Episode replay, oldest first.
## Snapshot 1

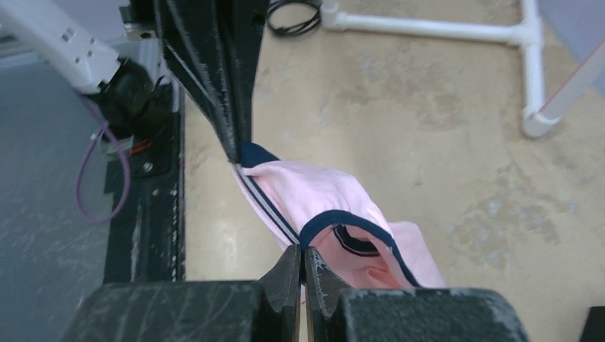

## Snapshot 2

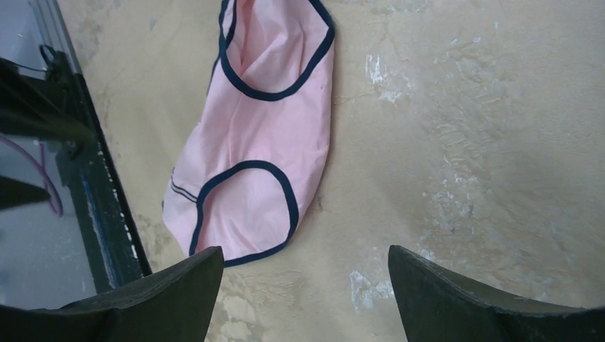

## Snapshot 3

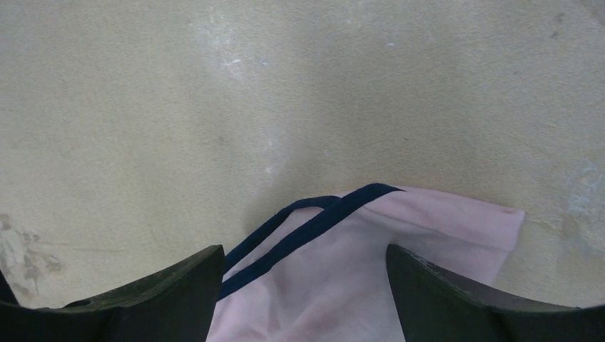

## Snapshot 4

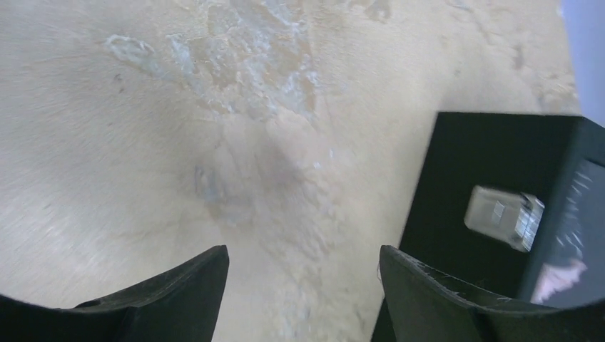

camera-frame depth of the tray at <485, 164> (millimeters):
203
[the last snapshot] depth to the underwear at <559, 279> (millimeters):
263
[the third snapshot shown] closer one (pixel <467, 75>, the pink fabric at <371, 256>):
pixel <467, 75>
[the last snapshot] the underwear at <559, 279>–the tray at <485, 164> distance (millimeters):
151
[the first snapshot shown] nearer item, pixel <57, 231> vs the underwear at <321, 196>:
underwear at <321, 196>
